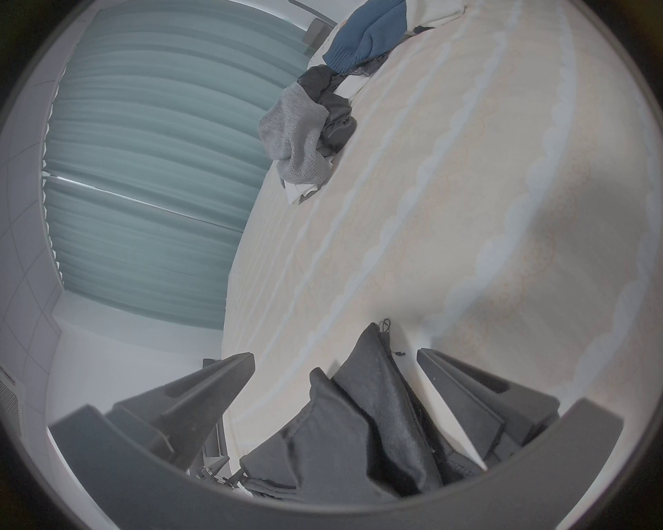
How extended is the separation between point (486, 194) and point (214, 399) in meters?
0.171

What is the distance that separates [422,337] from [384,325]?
30 millimetres

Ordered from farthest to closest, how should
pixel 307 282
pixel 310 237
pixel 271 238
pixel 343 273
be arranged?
1. pixel 271 238
2. pixel 310 237
3. pixel 307 282
4. pixel 343 273

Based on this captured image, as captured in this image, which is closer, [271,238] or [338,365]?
[338,365]

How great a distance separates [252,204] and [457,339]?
1608mm

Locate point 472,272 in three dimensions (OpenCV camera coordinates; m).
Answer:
(0.079, 0.004, 0.085)

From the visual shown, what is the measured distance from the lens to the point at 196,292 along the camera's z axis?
5.721ft

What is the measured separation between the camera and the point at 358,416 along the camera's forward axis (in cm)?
10.5

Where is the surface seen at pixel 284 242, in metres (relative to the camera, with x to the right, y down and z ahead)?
(-0.095, -0.047, 0.354)

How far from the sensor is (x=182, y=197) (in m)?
1.143

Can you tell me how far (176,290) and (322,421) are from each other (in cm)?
228.0

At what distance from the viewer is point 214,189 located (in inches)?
47.75

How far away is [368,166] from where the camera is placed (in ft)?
0.602

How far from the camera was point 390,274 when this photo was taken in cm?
13.2

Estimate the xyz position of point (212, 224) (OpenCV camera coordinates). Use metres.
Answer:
(-1.044, -0.362, 1.377)

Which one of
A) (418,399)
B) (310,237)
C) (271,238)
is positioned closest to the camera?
(418,399)

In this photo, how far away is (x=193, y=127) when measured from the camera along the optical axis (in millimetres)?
867

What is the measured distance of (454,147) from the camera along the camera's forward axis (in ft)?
0.336

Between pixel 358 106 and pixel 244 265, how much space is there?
715 mm

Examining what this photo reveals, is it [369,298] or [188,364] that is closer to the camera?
[369,298]

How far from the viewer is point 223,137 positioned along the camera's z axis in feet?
3.286

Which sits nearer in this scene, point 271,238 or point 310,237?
point 310,237
